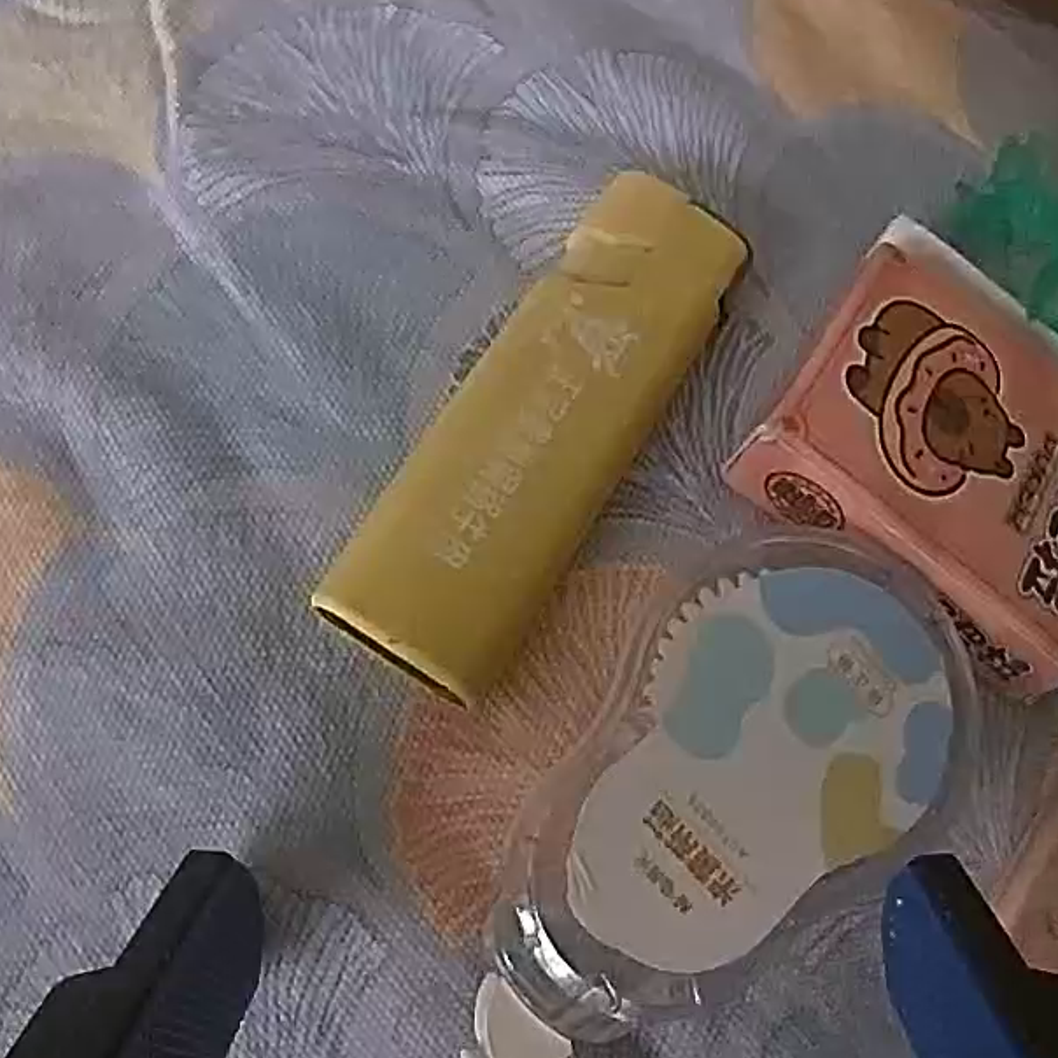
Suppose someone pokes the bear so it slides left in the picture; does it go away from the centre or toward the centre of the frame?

Toward the centre

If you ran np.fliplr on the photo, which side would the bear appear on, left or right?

Left

